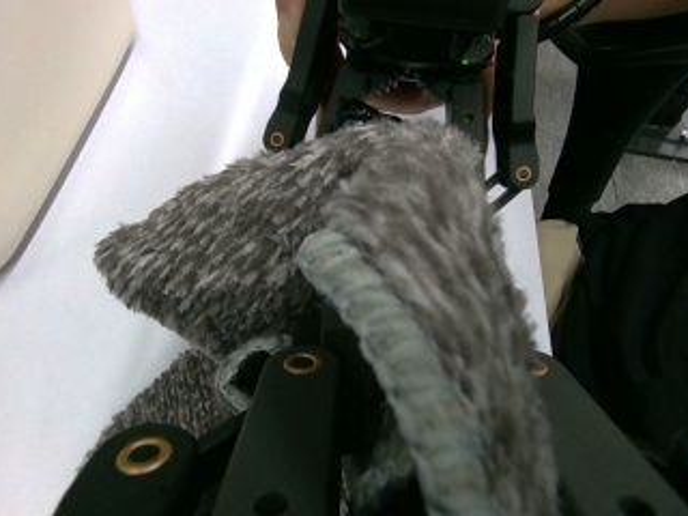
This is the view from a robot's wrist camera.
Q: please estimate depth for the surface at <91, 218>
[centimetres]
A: 27.2 centimetres, roughly.
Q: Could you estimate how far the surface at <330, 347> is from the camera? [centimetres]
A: Maybe 8.7 centimetres.
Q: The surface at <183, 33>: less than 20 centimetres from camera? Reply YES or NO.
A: NO
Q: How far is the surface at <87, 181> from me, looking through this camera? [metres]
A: The depth is 0.286 metres.
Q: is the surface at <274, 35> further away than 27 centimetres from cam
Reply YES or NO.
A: YES
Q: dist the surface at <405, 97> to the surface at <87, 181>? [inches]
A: My estimate is 8.1 inches.
